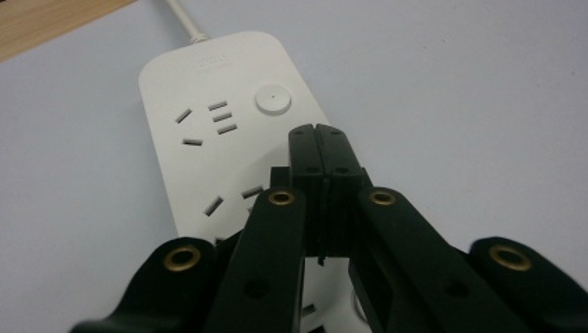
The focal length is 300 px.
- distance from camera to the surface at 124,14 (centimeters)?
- Maybe 20.1 centimetres.
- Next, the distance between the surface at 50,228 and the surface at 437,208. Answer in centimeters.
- 17.5 centimetres
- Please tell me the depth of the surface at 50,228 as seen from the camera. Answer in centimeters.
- It's 13.2 centimetres away.
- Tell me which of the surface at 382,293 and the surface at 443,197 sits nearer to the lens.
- The nearer one is the surface at 382,293.
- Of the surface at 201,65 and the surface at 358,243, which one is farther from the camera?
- The surface at 201,65 is further away.
